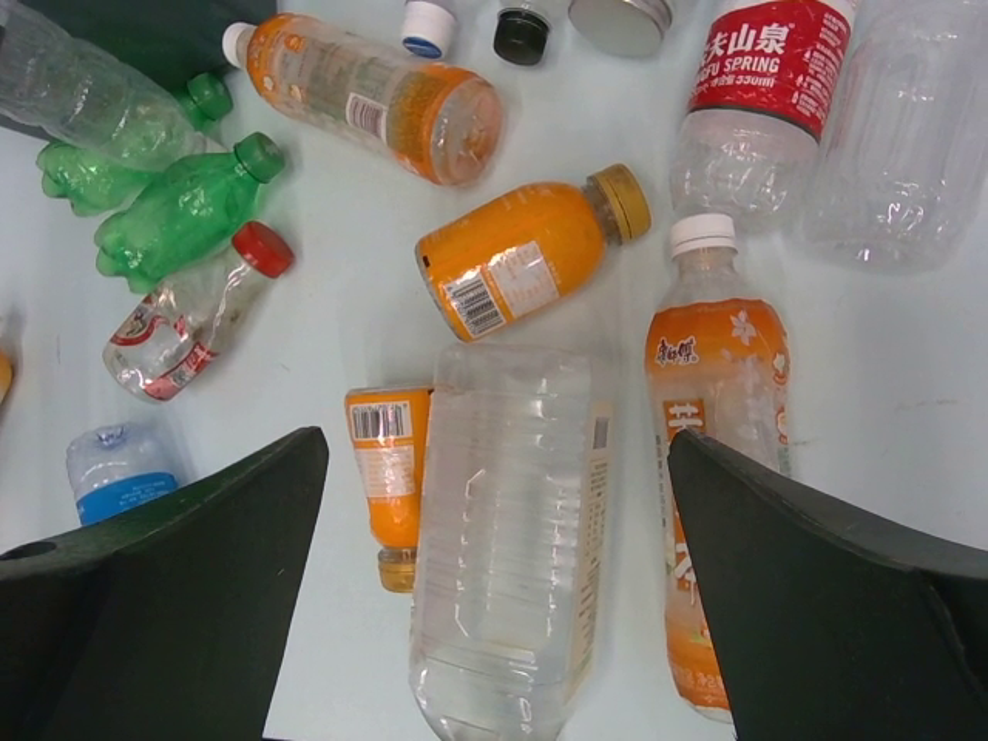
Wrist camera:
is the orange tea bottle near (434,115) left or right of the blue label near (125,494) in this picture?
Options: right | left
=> right
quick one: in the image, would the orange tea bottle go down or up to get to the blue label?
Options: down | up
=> down
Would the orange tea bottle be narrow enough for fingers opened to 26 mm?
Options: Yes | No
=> No
